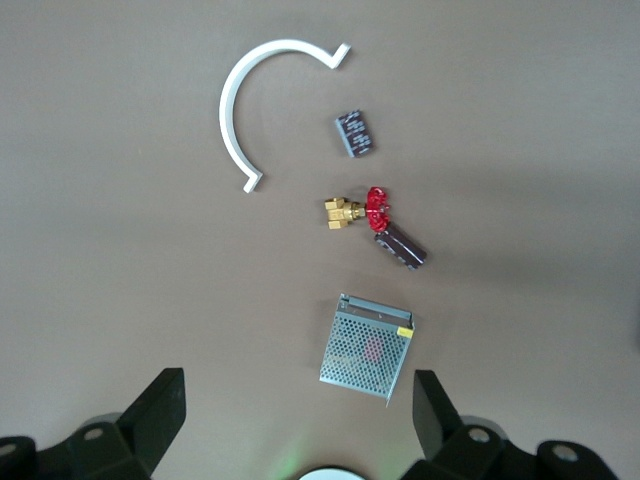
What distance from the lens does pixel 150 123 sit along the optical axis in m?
0.483

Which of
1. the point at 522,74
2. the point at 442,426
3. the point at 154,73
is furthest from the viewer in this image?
the point at 154,73

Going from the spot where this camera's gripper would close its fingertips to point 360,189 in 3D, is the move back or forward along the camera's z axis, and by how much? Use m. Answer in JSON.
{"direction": "forward", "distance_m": 0.309}

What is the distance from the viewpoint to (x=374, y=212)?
0.436 metres

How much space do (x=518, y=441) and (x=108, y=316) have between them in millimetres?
634

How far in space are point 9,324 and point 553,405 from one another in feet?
2.721

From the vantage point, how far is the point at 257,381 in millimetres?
585

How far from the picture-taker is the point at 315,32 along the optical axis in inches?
16.77

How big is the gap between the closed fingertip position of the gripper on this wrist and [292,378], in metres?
0.434

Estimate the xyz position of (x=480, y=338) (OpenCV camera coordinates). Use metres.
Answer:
(0.209, 0.125, 0.514)

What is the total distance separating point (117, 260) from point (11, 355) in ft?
0.933

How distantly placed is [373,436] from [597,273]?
0.383m

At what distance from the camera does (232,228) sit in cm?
51.2

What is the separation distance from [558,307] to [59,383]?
76.8cm

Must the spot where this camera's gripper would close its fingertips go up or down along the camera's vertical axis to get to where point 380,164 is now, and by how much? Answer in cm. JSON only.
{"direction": "up", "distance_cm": 15.7}

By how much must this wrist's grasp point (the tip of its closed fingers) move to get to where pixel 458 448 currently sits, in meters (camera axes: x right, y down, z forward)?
(0.045, -0.010, -0.065)

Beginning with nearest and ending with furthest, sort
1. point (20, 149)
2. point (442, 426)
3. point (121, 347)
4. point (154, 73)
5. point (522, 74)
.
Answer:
point (442, 426), point (522, 74), point (154, 73), point (20, 149), point (121, 347)

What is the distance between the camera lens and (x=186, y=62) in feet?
1.490

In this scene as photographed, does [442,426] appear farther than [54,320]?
No

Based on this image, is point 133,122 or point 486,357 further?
point 486,357

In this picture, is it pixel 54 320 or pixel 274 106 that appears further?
pixel 54 320

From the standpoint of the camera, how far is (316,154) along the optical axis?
1.534 ft

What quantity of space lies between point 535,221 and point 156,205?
0.479 meters

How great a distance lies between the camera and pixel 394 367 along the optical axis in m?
0.507

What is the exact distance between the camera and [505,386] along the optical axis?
0.531 metres

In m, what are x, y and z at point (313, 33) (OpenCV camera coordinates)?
(-0.011, -0.233, 0.427)

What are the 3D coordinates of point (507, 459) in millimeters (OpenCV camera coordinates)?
(48, 56, 100)
